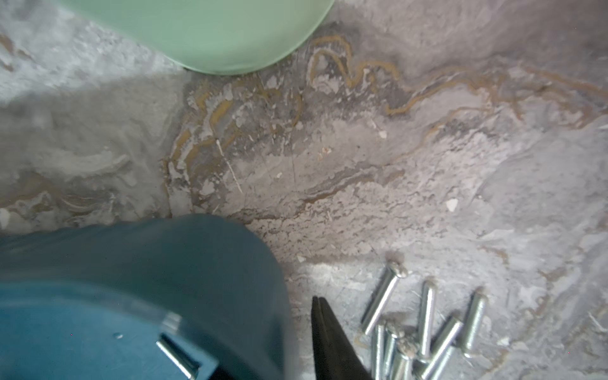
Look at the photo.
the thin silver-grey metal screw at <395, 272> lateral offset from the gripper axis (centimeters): 5 to the right
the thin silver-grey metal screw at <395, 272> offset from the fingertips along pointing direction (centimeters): 2
